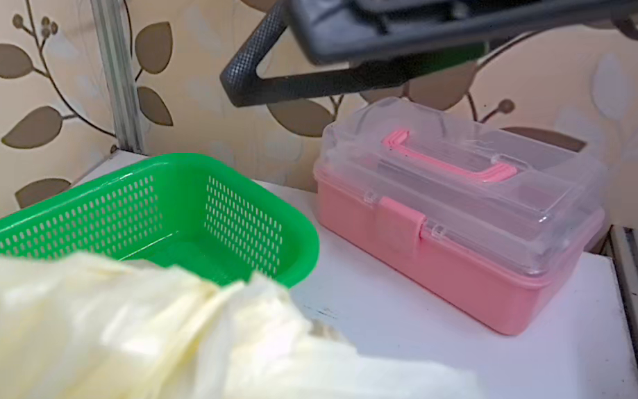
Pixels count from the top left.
Prompt: Is it the spot at (169, 198) or the spot at (253, 361) that's farther from the camera?
1: the spot at (169, 198)
2: the spot at (253, 361)
Response: 1

Prompt: Which is farther from the spot the photo was taken from, the spot at (580, 124) or the spot at (541, 369)?
1: the spot at (580, 124)
2: the spot at (541, 369)
Response: 1

Prompt: What is the distance between the camera and the spot at (334, 274)?
1: 542 mm
2: 4512 mm
3: 1098 mm
4: 2226 mm
Response: 1

Prompt: How far apart are the spot at (169, 198) and the spot at (334, 274) in real space, point to point?
1: 121 mm
2: 67 mm
3: 390 mm
4: 217 mm
Response: 4

